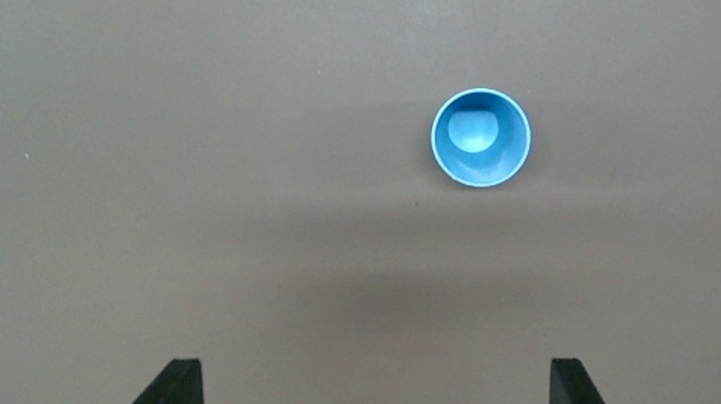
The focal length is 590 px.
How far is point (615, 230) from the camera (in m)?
0.583
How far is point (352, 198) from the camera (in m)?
0.587
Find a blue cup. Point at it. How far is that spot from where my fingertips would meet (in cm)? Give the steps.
Where the fingertips would meet: at (378, 371), depth: about 16.4 cm
Blue cup: at (479, 131), depth: about 57.5 cm
Ahead = object depth - fingertip depth = 57.5 - 16.4 = 41.1 cm
Right of the fingertips: about 7.3 cm
Down from the fingertips: about -8.0 cm
Distance = sqrt(ahead^2 + right^2 + down^2) = sqrt(41.1^2 + 7.3^2 + (-8.0)^2) = 42.5 cm
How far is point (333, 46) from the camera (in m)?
0.567
